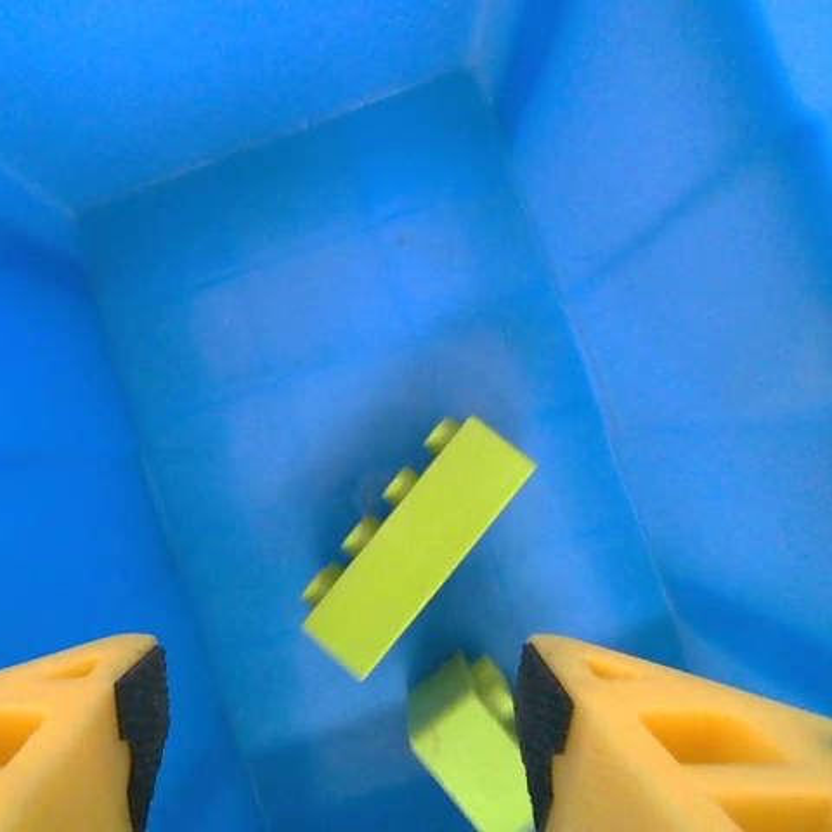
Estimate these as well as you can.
Estimate the sideways and vertical offset of the bright blue plastic bin seen at x=143, y=278 from the gripper's line of sight. Use meters.
Answer:
left: 0.058 m and up: 0.021 m
remaining TCP advance to the small lime-green plastic brick seen at x=364, y=602 (meters)?
Answer:
0.053 m
Advance the TCP 0.2 m along its approach direction: would it remain short of the bright blue plastic bin seen at x=143, y=278?
Answer:
nope
For the small lime-green plastic brick seen at x=364, y=602, what's the left/right correction for the gripper (meters)?
Answer:
right: 0.005 m
